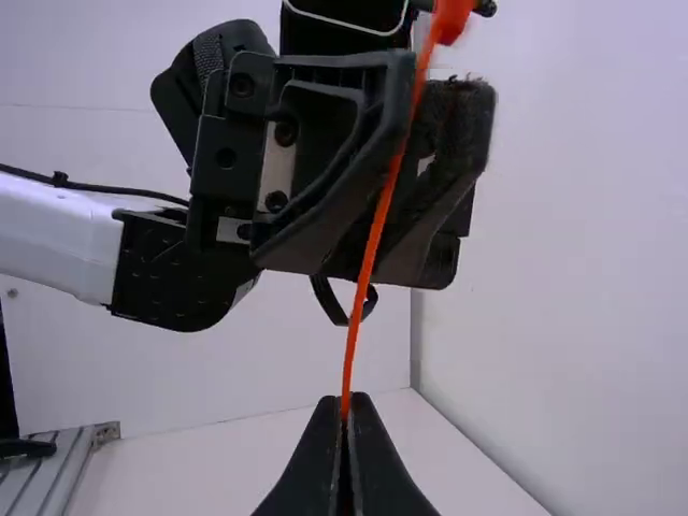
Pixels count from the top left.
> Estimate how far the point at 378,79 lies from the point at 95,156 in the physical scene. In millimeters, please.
775
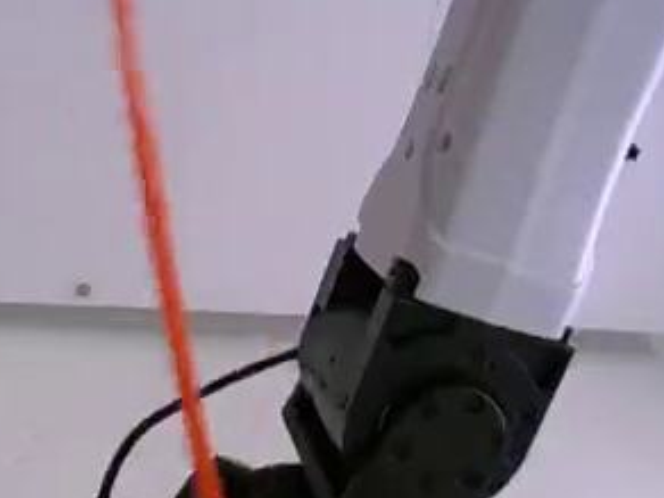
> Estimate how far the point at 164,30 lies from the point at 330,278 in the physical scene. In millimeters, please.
539
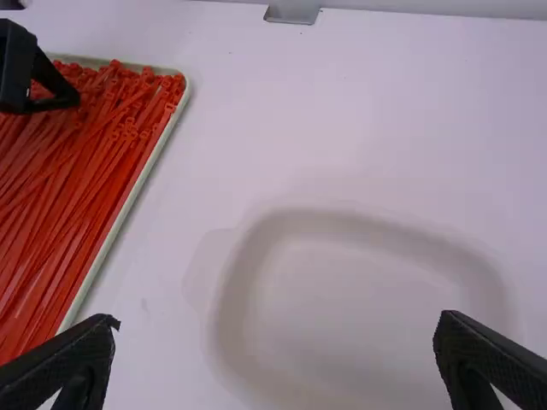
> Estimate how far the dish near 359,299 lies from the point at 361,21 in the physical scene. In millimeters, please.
310
